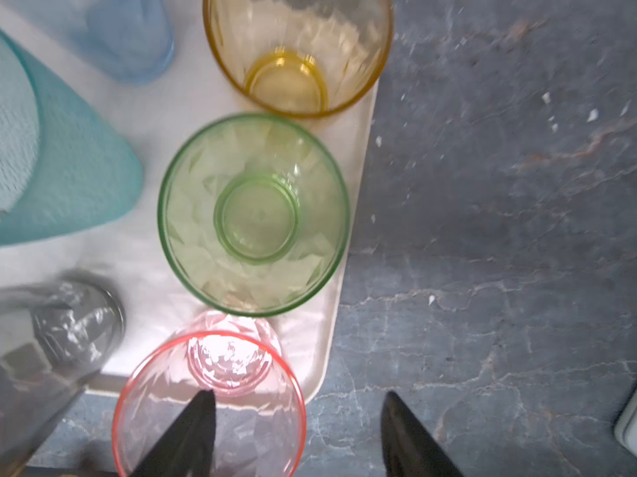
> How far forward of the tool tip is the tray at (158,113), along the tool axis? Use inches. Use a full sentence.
Ignoring sideways offset, the tray at (158,113) is ahead of the fingertips along the tool axis by 6.2 in.
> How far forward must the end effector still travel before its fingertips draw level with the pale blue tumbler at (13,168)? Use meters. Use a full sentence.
Along where the gripper points, the separation between its tips and the pale blue tumbler at (13,168) is 0.030 m.
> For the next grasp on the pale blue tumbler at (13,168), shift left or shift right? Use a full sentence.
The side of the gripper that the pale blue tumbler at (13,168) is on is the left.
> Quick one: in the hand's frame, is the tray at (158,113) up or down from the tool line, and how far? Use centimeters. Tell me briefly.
Shift 6.6 cm up.
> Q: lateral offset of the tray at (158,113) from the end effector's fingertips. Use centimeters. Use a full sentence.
I need to move sideways to line up with the tray at (158,113), and the move is 10.0 cm to the left.
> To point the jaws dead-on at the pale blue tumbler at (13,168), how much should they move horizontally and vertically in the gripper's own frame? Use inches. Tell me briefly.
Go 3.6 in to the left and 2.5 in up.
